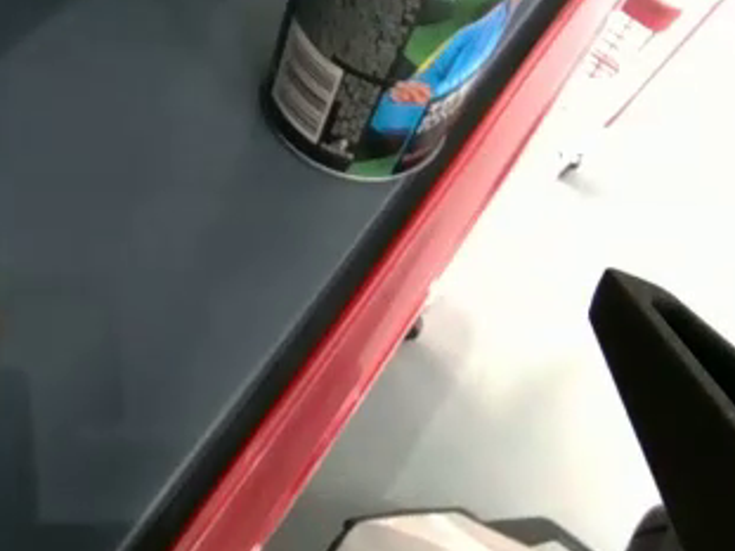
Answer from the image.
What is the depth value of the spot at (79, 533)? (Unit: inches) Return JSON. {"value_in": 7.2}
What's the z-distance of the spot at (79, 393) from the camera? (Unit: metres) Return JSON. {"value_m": 0.202}
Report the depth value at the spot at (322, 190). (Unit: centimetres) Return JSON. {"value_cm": 26.0}
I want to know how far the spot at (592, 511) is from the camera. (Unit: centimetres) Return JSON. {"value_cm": 127.9}
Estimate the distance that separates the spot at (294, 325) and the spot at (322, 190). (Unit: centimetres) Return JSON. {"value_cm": 5.2}
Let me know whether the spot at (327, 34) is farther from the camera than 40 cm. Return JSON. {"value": false}
